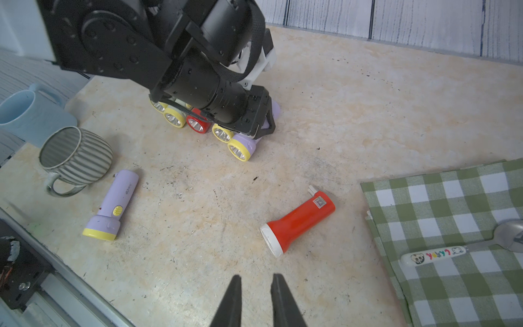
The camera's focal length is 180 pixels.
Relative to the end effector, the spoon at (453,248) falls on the right.
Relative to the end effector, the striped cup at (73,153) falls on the left.
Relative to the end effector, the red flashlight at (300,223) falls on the right.
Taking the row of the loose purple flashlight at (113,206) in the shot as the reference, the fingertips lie below it.
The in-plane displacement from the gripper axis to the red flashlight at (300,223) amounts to 5.8 cm right and 9.0 cm down.
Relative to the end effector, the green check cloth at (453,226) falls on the right.
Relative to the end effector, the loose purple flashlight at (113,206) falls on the left.
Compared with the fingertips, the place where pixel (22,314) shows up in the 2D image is lower.
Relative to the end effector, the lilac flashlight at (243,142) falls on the left.
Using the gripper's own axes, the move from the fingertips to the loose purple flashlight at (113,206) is 25.6 cm left, 10.2 cm down and 19.8 cm forward.
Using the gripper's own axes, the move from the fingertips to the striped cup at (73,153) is 32.7 cm left, 2.4 cm down and 23.8 cm forward.
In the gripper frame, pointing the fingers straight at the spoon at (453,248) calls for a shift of 25.0 cm right and 9.7 cm down.
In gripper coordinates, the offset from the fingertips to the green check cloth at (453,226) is 26.6 cm right, 8.4 cm down and 13.4 cm forward.
